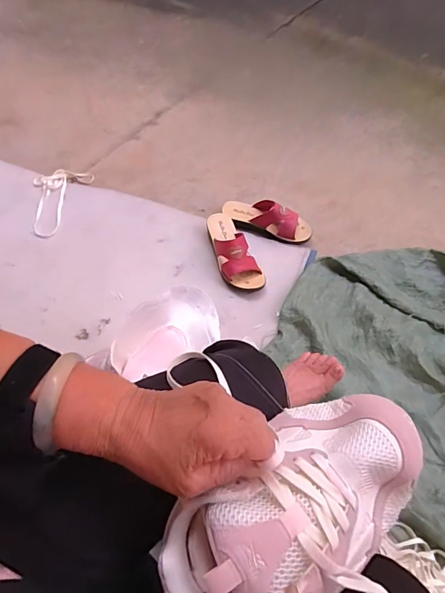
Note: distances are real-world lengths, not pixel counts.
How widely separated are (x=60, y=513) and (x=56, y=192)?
942 millimetres

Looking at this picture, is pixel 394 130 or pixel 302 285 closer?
pixel 302 285

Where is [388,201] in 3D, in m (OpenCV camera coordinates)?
(0.462, -0.267, 1.108)

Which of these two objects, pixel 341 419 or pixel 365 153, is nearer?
pixel 341 419

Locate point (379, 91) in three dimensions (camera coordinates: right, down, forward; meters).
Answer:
(0.561, -0.732, 1.405)

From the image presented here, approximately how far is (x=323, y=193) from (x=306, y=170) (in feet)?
0.32

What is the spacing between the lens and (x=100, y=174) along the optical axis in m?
1.13

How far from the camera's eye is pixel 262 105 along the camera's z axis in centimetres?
136.1

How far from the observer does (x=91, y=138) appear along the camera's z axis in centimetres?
119.3

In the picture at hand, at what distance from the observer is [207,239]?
0.99m

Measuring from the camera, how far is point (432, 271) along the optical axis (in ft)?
3.12

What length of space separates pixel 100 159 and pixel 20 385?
3.357ft

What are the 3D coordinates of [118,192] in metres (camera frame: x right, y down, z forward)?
(-0.278, -0.281, 1.085)

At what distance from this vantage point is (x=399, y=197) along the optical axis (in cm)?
111.7

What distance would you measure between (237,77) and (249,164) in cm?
48.1

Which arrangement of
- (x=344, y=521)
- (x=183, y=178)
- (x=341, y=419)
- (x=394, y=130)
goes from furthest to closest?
(x=394, y=130)
(x=183, y=178)
(x=341, y=419)
(x=344, y=521)

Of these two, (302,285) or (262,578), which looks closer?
(262,578)

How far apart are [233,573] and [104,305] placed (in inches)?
28.05

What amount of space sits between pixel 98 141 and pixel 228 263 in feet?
2.01

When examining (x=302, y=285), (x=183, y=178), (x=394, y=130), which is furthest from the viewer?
(x=394, y=130)

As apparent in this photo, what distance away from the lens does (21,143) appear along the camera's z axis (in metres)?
1.16

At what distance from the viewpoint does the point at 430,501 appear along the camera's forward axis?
0.70 meters

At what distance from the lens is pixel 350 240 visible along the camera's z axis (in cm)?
102.5
